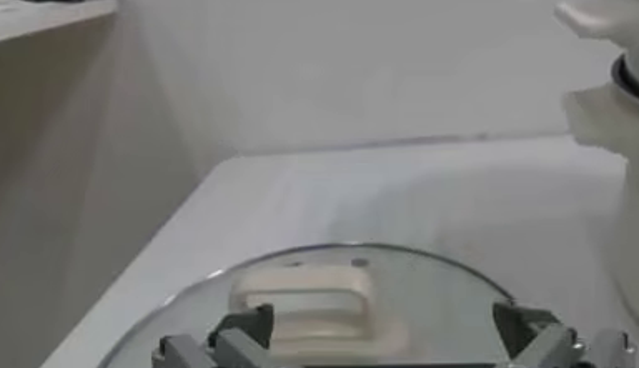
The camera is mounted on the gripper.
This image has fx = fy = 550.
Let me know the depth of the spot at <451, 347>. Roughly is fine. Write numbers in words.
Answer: Three hundred thirty-five millimetres
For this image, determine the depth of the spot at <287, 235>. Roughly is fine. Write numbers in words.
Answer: Five hundred millimetres
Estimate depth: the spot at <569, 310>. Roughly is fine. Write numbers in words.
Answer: Three hundred fifty-five millimetres
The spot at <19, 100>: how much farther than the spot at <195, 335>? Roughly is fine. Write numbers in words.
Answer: Three hundred fifty millimetres
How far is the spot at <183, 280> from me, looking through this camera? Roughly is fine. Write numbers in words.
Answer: Four hundred fifty-six millimetres
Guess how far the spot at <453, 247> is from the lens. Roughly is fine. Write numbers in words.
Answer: Four hundred forty-four millimetres
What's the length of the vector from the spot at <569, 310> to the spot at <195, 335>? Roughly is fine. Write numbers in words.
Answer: Two hundred fifty-six millimetres
